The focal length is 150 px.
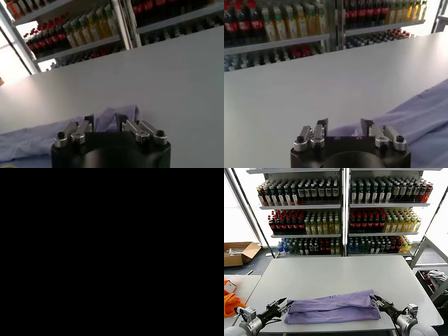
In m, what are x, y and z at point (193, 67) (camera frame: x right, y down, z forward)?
(0.202, -0.041, 0.390)

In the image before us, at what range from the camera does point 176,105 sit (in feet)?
1.02

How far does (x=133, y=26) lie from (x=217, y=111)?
0.88 metres

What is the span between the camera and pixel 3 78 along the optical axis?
2662 mm

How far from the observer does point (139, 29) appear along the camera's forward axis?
1.03m

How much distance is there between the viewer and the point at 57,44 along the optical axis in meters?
1.26

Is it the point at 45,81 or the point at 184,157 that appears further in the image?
the point at 45,81

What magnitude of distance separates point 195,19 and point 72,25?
0.90 m

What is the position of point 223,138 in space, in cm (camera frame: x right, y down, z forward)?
(16.3, 8.0, 23.1)

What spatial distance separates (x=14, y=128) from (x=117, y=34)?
88.7cm

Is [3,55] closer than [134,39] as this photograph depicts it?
No

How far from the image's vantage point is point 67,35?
1.19m

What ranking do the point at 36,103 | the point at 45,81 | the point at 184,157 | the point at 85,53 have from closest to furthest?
1. the point at 184,157
2. the point at 36,103
3. the point at 45,81
4. the point at 85,53

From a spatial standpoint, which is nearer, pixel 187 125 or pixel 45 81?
pixel 187 125

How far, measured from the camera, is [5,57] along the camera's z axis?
2354 mm

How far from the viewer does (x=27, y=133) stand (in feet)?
1.24

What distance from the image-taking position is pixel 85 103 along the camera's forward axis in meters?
0.42

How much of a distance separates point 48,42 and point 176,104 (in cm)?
122.4

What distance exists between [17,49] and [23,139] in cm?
229.0

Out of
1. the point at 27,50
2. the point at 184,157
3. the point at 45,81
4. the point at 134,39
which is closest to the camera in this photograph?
the point at 184,157

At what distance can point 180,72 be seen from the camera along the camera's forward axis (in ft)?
1.28

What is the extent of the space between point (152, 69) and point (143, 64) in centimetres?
4.9

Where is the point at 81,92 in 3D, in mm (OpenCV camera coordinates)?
(-97, 28, 470)
